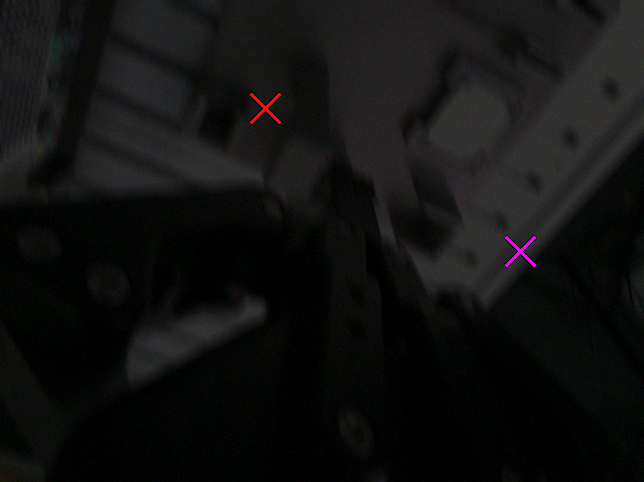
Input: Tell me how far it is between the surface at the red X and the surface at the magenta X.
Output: 23.9 centimeters.
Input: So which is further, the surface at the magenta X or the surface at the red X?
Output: The surface at the magenta X.
